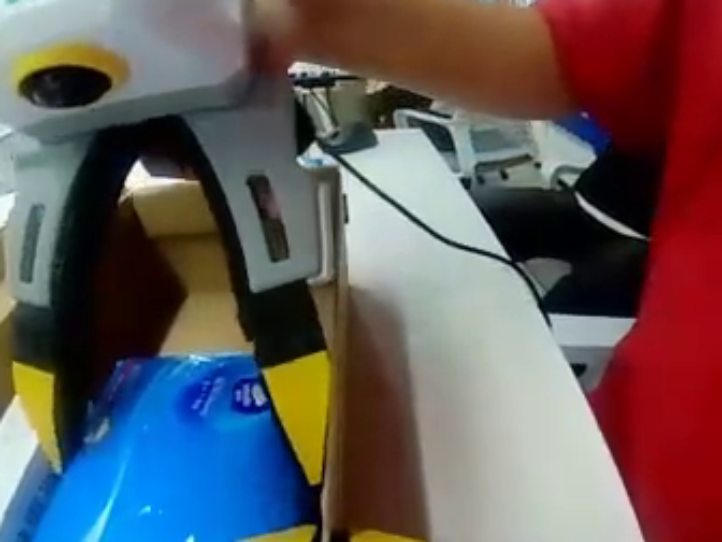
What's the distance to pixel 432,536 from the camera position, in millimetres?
164 millimeters
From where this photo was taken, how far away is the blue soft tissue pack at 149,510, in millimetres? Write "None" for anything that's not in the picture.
112 millimeters
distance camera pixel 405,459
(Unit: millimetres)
200 millimeters
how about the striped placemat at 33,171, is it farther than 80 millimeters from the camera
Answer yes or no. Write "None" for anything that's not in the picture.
None
